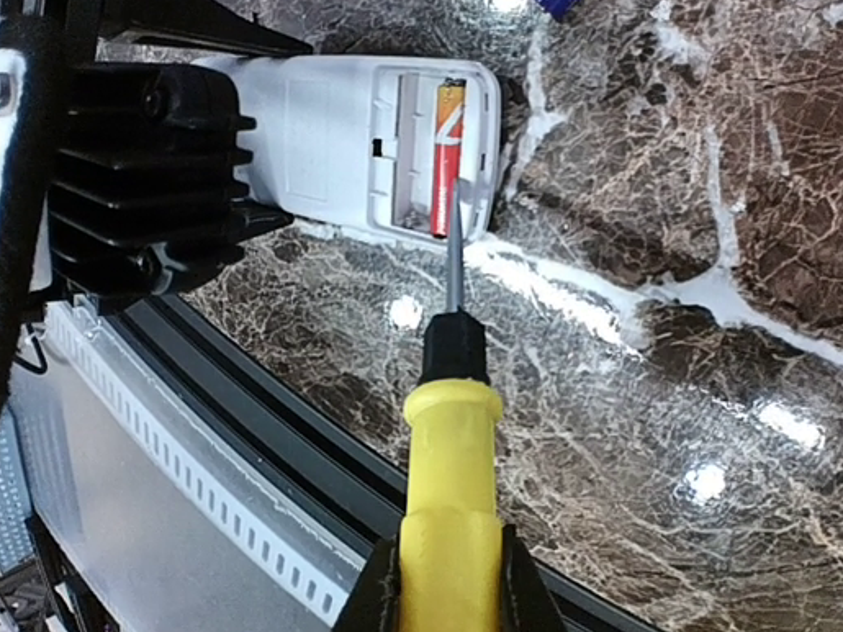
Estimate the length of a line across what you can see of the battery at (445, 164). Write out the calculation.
Actual size ≈ 4.5 cm
Endpoints: (440, 236), (452, 80)
Size in pixels = √((452 − 440)² + (236 − 80)²) = 156 px
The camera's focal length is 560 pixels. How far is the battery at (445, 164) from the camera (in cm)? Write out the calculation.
Distance = focal length × actual size ÷ size in pixels = 560 × 4.5 ÷ 156 = 16.2 cm
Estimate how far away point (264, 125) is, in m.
0.176
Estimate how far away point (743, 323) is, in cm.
13.3
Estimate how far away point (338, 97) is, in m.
0.159
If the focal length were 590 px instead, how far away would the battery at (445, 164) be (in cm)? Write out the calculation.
Distance = focal length × actual size ÷ size in pixels = 590 × 4.5 ÷ 156 = 17.0 cm
